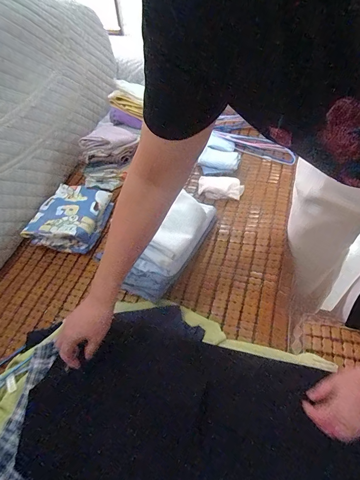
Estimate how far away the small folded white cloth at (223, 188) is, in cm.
83.6
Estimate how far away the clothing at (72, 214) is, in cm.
78.7
